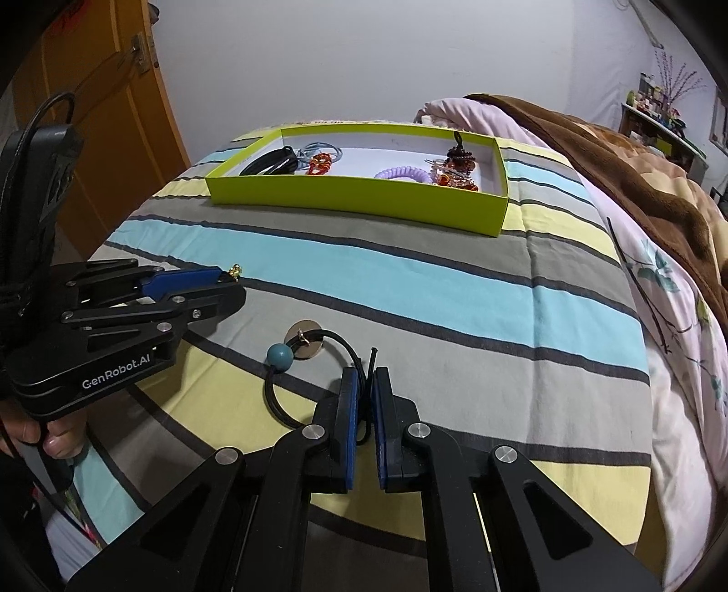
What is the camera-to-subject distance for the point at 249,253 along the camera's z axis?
0.195 m

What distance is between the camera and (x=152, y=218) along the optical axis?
0.882 ft

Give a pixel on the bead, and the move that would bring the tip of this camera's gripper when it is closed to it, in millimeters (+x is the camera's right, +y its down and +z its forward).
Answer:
(279,354), offset (-42, -13, 2)

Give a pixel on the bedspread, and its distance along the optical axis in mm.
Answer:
(410, 283), 163 mm

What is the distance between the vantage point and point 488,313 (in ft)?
0.473

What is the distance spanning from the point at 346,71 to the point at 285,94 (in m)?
0.288

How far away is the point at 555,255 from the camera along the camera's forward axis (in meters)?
0.164

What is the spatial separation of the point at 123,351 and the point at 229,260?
0.424 feet

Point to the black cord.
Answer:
(339, 344)

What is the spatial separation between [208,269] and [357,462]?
14.5 centimetres

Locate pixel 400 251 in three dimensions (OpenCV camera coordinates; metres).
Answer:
(0.025, -0.036, 0.181)

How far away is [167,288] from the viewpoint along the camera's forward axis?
141 millimetres

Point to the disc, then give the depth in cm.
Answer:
[306,339], 14.0 cm

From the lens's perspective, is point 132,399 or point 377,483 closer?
point 377,483

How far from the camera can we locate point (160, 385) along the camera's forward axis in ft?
0.430

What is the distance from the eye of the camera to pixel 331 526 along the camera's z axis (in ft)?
0.286

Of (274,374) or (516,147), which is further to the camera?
(516,147)

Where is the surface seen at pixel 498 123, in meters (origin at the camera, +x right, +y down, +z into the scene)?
(0.274, -0.367, 0.426)

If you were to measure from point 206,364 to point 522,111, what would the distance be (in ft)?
2.350

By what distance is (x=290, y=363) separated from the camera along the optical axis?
0.134 metres

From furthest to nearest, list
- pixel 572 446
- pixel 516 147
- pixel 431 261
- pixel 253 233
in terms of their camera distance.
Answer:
pixel 516 147 → pixel 253 233 → pixel 431 261 → pixel 572 446
